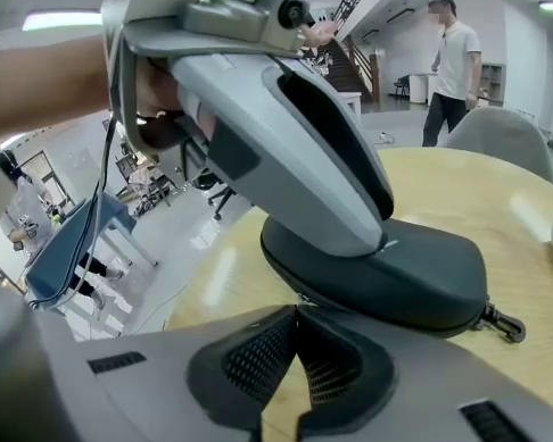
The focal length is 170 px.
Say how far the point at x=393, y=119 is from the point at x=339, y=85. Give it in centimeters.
290.6 cm
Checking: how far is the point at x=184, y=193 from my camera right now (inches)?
104.1 in
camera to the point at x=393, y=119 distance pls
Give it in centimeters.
264.9 cm
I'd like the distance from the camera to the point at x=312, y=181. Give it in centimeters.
7.1 cm
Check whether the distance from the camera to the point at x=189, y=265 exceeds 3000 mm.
No
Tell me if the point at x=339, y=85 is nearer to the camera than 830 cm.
Yes
